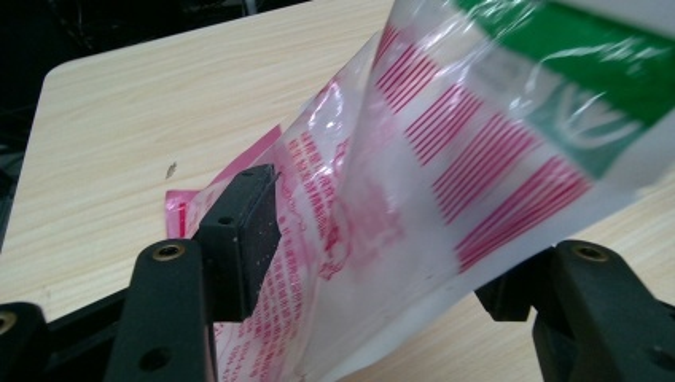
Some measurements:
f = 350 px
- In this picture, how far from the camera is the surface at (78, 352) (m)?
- About 0.062 metres
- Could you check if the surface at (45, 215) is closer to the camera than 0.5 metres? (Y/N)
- Y
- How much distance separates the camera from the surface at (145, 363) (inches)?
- About 1.9 inches
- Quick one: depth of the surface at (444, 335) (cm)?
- About 17.1 centimetres
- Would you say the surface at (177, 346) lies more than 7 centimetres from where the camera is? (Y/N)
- N
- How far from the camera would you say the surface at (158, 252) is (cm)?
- About 7.3 centimetres
